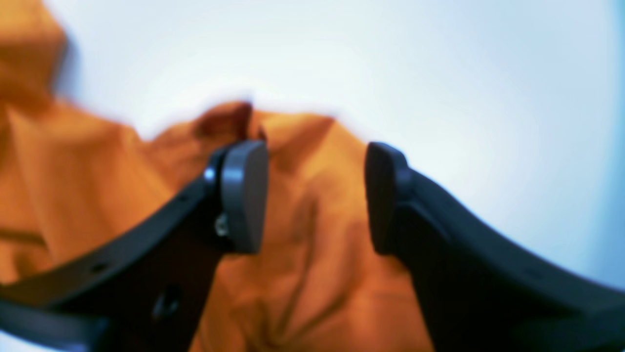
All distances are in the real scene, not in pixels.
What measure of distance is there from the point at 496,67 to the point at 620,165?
85mm

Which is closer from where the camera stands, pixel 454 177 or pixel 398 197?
pixel 398 197

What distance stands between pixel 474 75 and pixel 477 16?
0.04 metres

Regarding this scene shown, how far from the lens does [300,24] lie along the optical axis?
14.8cm

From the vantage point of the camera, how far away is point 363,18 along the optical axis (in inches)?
5.90

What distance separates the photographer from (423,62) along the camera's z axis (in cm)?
14.7

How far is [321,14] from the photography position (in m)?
0.15

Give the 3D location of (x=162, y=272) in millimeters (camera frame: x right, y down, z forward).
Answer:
(-36, 23, 64)

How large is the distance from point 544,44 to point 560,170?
0.07 meters

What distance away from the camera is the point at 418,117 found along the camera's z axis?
0.14m

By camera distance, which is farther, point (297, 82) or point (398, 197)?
point (297, 82)

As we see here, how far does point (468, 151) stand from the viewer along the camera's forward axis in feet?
0.46

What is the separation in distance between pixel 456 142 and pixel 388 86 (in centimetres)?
4.7

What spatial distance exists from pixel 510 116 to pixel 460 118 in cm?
2.8

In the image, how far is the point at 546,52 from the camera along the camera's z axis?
15.2 cm

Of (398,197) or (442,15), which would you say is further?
(442,15)

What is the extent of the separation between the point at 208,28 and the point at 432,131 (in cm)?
13.4

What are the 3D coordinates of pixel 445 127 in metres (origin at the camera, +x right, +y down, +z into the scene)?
(0.070, -0.026, 0.142)

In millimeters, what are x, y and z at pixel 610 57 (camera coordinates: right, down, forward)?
(174, -69, 153)

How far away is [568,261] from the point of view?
0.442 ft

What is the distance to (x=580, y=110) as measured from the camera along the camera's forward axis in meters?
0.15
